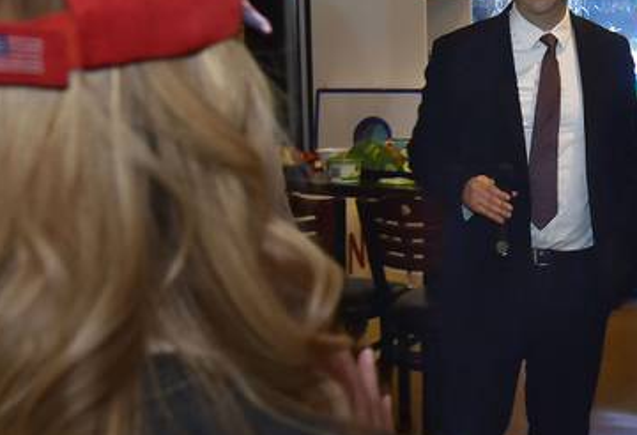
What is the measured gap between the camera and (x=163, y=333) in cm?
88

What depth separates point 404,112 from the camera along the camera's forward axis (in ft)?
24.6

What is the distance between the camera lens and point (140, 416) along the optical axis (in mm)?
844

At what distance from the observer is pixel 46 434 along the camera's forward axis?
0.84 meters

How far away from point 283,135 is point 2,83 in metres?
0.24

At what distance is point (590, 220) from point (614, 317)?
14.9 feet

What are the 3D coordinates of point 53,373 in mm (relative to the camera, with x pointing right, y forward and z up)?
(-148, 829, -88)

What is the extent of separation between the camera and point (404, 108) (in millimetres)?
7504

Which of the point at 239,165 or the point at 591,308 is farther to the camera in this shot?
the point at 591,308

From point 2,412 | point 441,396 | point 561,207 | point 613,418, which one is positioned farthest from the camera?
point 613,418

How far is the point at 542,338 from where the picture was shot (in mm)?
3721

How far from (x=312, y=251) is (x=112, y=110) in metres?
0.18

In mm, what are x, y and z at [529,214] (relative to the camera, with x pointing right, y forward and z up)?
(530, 3704, 7)

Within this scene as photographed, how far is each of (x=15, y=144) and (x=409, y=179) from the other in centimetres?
448

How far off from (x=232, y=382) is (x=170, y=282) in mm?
72

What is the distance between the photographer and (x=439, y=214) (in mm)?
4814

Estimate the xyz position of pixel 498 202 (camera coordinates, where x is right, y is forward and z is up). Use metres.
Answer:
(0.44, 3.60, 0.04)

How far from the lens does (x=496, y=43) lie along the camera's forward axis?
378 cm

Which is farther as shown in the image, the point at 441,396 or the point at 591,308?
the point at 441,396

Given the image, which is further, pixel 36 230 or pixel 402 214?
pixel 402 214

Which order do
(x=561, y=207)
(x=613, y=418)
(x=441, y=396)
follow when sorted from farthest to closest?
(x=613, y=418)
(x=441, y=396)
(x=561, y=207)

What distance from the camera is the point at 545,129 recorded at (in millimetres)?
3714

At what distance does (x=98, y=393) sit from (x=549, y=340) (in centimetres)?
298
